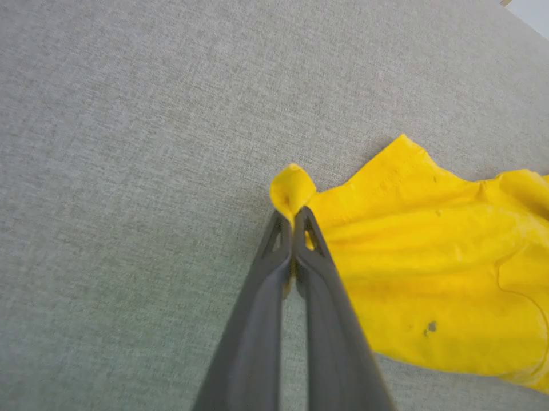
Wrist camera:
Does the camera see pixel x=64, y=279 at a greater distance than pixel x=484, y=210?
No

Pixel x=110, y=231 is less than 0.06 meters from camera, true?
No

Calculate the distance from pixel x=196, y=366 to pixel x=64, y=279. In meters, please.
About 0.064 meters

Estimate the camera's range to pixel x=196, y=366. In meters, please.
About 0.121 meters

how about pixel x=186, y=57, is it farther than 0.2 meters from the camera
No

